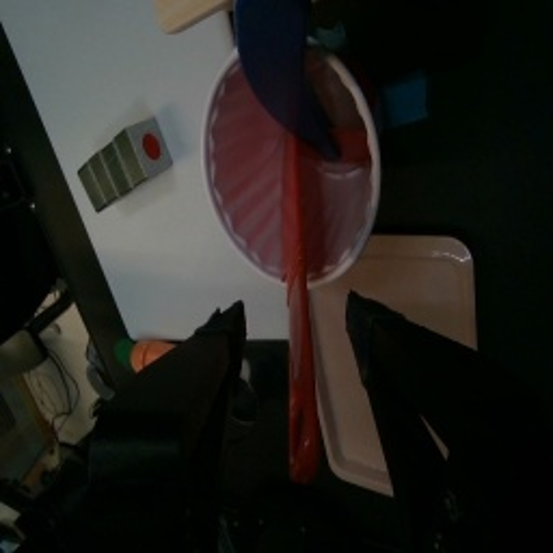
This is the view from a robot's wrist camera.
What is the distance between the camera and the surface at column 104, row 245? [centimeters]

41.0cm.

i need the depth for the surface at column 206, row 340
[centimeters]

11.0cm.

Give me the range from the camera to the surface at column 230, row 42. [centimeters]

25.9cm.

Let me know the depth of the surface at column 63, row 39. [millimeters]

324mm.

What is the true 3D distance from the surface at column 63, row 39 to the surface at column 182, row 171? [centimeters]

15.2cm.

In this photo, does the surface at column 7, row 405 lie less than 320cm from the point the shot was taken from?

Yep.

